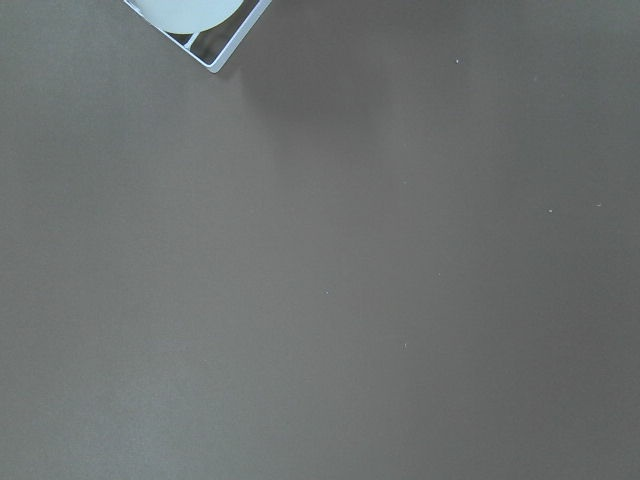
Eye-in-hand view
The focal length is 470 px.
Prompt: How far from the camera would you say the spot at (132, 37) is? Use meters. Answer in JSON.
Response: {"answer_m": 0.37}

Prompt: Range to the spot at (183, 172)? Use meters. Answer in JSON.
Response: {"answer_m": 0.37}

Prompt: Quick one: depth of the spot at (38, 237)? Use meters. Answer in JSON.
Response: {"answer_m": 0.39}

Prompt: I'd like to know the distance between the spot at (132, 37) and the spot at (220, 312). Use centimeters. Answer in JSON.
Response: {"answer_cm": 23}

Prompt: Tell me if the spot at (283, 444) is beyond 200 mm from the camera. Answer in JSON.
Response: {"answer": true}

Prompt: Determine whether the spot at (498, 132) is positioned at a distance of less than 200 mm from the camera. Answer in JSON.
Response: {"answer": false}

